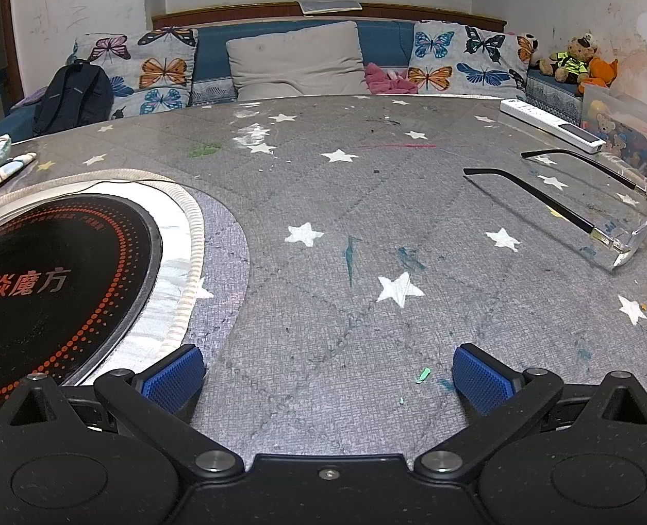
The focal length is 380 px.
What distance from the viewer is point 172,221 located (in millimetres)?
242

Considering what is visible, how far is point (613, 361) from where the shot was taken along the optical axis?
5.64 inches

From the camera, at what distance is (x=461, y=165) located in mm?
310

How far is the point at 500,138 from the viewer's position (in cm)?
37.0

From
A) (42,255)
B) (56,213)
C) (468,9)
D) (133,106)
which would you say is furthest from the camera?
(468,9)

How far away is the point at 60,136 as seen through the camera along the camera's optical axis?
15.73 inches

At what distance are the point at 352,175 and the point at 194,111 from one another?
0.855ft

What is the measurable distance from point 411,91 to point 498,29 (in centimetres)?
107.8

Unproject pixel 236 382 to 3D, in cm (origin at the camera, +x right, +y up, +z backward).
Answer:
(-3.5, -4.8, -14.7)

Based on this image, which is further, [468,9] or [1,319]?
[468,9]

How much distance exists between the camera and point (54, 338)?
0.16 meters

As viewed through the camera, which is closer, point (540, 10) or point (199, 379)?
point (199, 379)

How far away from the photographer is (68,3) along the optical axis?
1.28 metres

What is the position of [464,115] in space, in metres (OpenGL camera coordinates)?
(0.175, 0.182, -0.432)

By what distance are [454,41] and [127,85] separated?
1.50 metres

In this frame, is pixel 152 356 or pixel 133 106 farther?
pixel 133 106

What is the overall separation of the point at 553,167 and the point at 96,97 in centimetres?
154.3

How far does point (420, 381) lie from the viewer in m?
0.14

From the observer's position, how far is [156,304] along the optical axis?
183 mm

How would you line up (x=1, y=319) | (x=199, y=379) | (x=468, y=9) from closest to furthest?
(x=199, y=379), (x=1, y=319), (x=468, y=9)

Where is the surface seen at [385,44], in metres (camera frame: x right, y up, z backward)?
(0.288, 1.028, -1.595)

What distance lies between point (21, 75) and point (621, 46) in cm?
295.0

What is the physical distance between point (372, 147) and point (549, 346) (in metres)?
0.24
